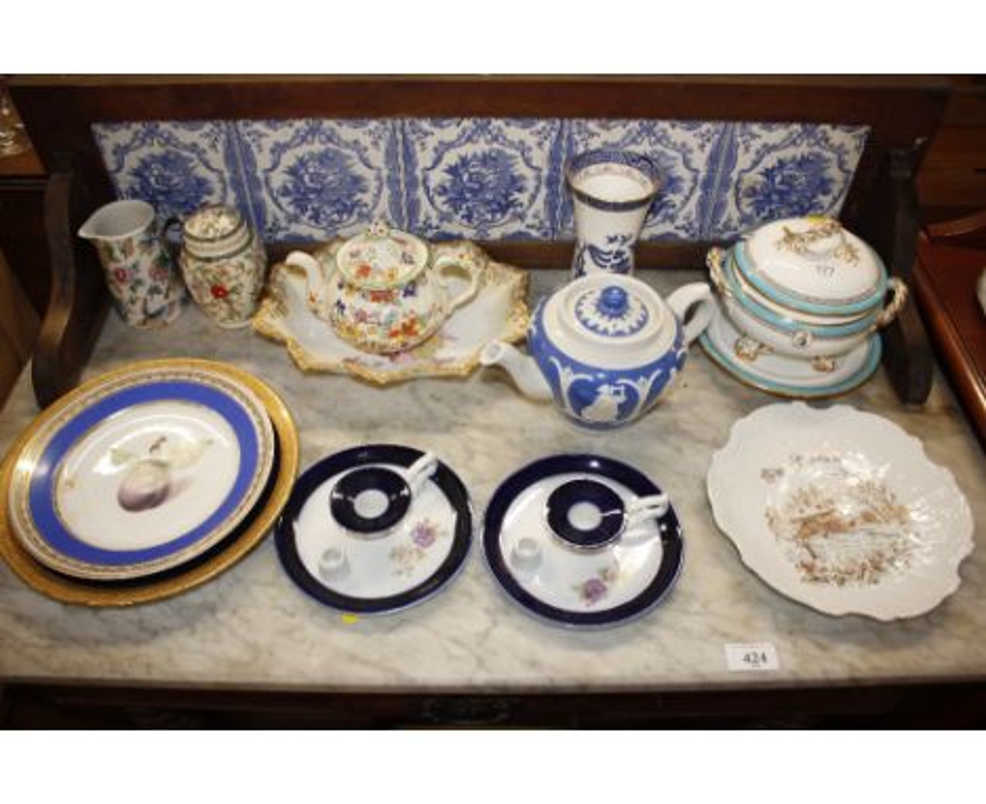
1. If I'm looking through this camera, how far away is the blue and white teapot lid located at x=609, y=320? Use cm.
It's about 94.3cm away.
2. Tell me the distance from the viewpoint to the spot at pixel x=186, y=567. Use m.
Close to 0.928m.
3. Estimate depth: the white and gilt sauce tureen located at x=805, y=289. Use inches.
Roughly 38.7in.
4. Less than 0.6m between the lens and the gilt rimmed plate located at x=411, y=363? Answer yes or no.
no
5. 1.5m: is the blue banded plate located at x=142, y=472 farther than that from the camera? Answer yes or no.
no
